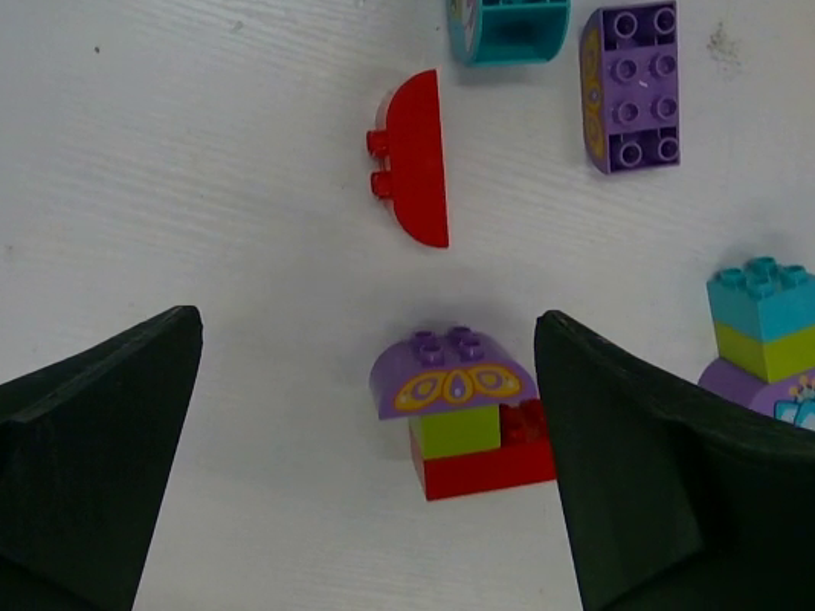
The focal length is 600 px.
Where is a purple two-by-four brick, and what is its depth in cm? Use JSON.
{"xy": [629, 49], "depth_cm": 22.3}
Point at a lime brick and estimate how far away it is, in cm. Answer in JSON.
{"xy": [463, 431], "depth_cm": 23.1}
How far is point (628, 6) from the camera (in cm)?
22.0
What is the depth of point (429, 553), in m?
0.276
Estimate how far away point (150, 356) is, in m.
0.120
